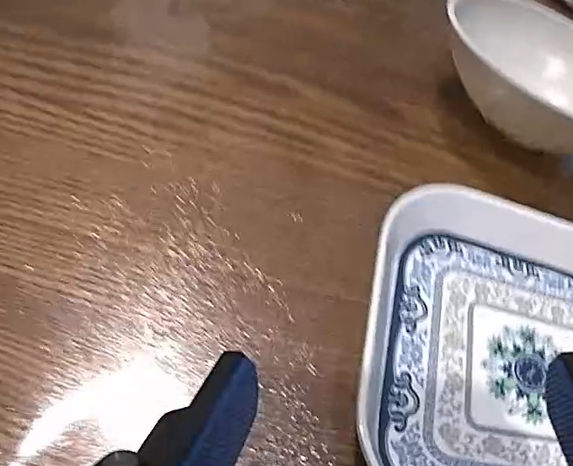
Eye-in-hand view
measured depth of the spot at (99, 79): 10.0 inches.
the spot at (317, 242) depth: 8.3 inches.
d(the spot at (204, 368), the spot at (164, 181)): 3.4 inches.
